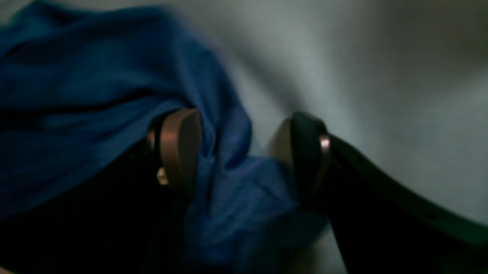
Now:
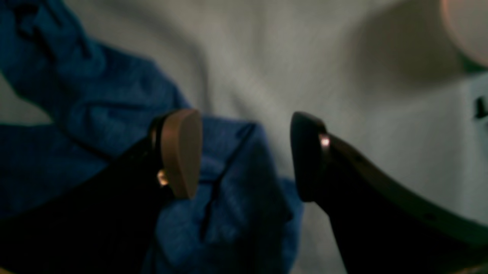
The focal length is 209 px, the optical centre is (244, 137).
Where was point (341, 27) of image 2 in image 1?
out of view
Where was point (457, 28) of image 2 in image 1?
out of view
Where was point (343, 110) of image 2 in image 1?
[355, 107]
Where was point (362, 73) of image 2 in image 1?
[376, 40]
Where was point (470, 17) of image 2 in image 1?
out of view
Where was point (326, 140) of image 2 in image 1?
on the gripper
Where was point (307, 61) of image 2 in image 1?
[286, 42]
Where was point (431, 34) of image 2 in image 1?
out of view
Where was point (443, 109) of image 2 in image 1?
out of view
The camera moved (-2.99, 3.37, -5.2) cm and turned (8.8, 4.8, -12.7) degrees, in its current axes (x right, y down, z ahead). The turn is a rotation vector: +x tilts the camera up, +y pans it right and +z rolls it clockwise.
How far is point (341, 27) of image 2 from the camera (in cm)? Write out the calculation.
Same point in image 1: out of view, so can't triangulate
Depth by eye ≈ 16.9 cm
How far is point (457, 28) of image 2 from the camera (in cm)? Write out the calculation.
Same point in image 1: out of view, so can't triangulate
Depth by eye ≈ 14.8 cm
